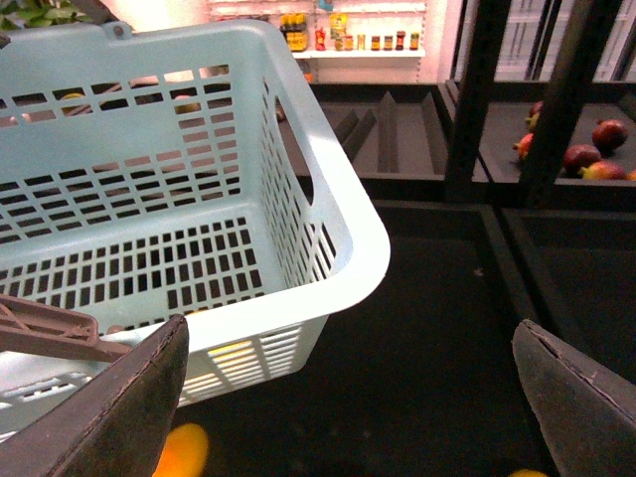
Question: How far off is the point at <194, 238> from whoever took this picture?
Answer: 0.426 m

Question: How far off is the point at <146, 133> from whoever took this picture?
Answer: 0.364 m

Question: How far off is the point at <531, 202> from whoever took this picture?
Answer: 0.749 m

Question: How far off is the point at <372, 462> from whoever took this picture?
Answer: 0.435 m

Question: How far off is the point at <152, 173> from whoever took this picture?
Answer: 0.401 m

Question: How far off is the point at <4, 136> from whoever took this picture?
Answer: 0.327 m

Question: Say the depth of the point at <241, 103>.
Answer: 0.367 m

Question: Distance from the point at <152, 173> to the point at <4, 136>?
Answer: 0.120 m

